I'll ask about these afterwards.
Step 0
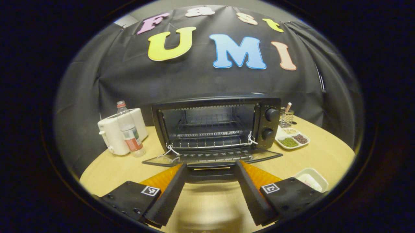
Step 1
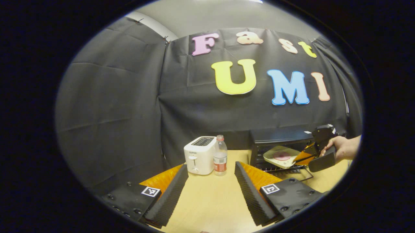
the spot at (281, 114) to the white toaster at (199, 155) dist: 26.4 inches
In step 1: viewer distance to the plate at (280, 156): 14.9 inches
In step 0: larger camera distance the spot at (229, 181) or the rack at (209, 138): the rack at (209, 138)
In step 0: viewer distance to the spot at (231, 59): 21.3 inches
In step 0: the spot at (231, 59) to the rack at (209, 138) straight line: 21.5 inches
